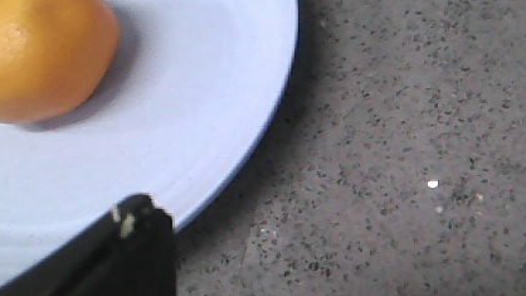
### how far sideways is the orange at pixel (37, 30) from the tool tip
13.4 cm left

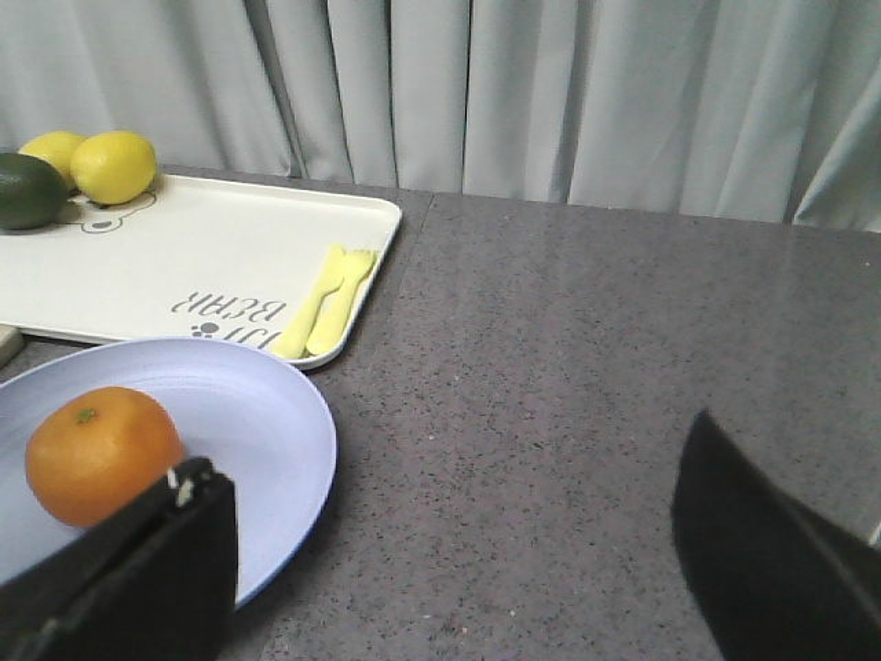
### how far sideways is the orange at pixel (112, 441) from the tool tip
16.7 cm left

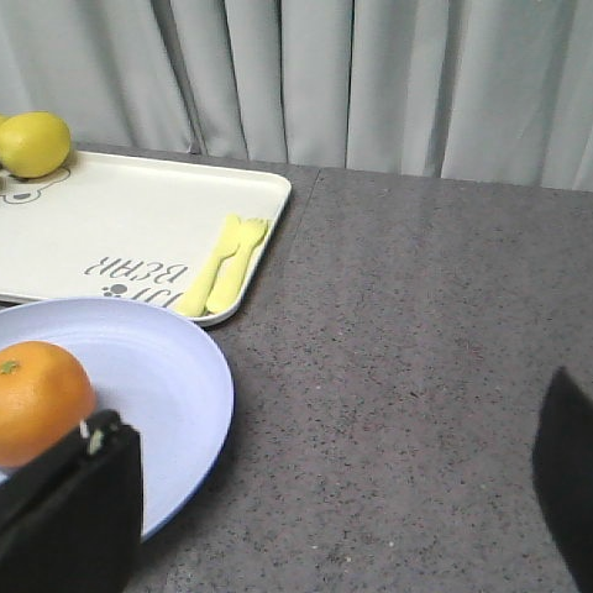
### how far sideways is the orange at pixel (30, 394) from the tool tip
16.6 cm left

